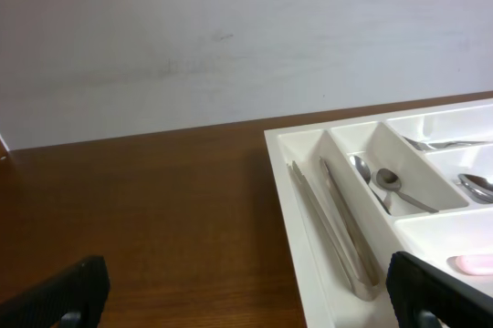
Determine whether the spoon at (489, 191) is within 780 millimetres of the end-effector fingertips. Return a boolean.
=> True
Estimate how much forward motion is left before the fingertips draw level with the shiny metal utensil at (388, 179). (Unit: mm) Leave out the unit.
=> 265
Lateral offset, tool tip to the shiny metal utensil at (388, 179)? (Unit: mm)
=> 179 to the right
